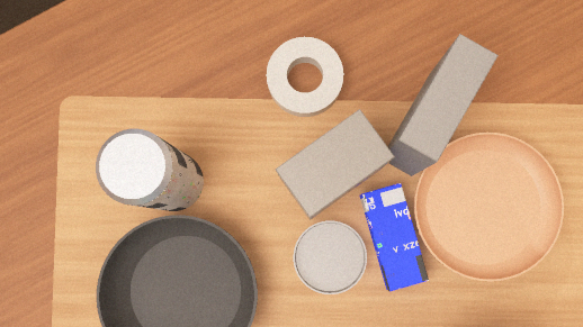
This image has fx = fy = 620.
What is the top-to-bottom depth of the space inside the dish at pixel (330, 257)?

around 8 millimetres

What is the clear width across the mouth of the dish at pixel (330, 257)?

around 62 millimetres

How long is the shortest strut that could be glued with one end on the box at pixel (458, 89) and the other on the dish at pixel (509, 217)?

around 4 millimetres

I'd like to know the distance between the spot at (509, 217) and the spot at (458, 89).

around 158 millimetres

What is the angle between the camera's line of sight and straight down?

around 7°

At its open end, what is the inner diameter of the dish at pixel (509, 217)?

around 125 millimetres

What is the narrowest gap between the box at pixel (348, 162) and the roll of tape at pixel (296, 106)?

around 28 millimetres

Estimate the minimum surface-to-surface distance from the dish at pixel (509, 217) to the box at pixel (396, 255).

around 3 millimetres

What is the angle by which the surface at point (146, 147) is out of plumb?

around 90°

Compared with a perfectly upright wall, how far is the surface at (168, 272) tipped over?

around 90°

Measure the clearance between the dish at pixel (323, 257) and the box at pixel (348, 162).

around 5 millimetres

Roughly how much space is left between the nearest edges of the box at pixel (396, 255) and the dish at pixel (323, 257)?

around 8 millimetres

